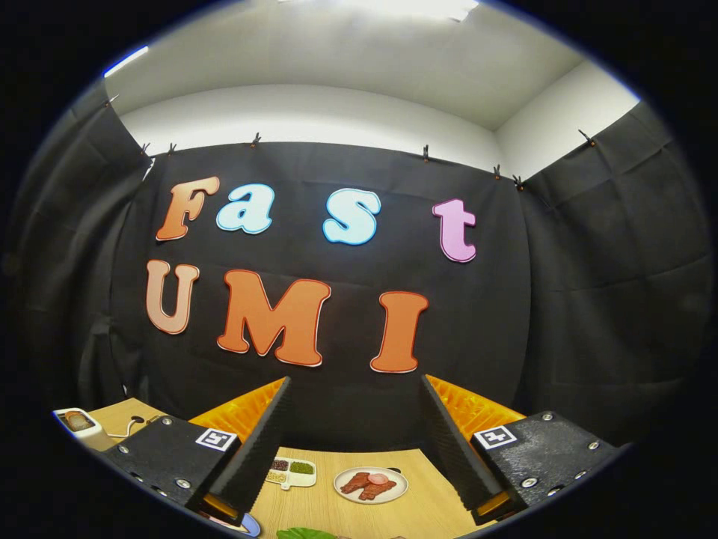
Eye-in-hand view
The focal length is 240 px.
Report the depth value at point (x=173, y=254). (in centimeters)
=> 82.4 cm.
How distant is point (x=370, y=446) from point (x=491, y=289)? (in centimeters)
=> 80.6 cm.
What depth would a depth sensor at the camera report for point (x=316, y=398)? (in centimeters)
=> 70.5 cm.
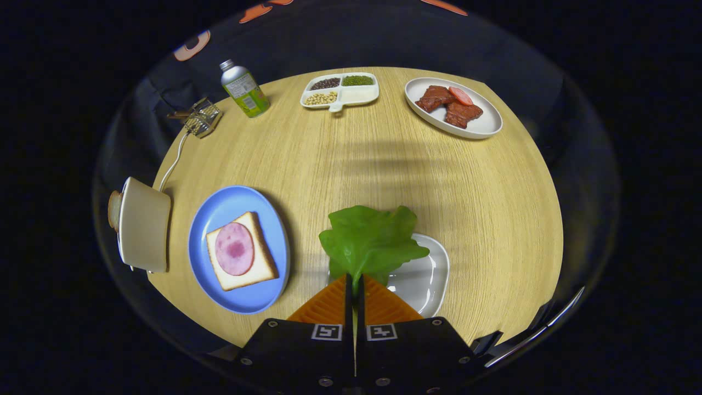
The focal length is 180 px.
Report the depth value at the white tray near (x=430, y=274). (in centimeters)
=> 19.1 cm.
How distant is the white tray near (x=430, y=274) from the bottle near (x=245, y=89)? (in centimeters)
=> 49.6 cm.
What depth would a depth sensor at the camera report for the table near (x=439, y=181)? (in centimeters)
=> 23.2 cm.
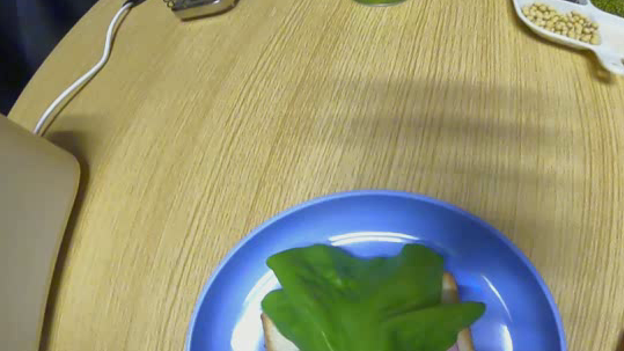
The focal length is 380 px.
Report the depth value at point (x=463, y=190). (in centimeters)
=> 23.1 cm.
How distant is point (x=133, y=57) from point (x=463, y=190)? (in centimeters)
=> 39.5 cm.
What depth would a depth sensor at the camera report for point (x=264, y=338)? (in centimeters)
=> 20.4 cm.
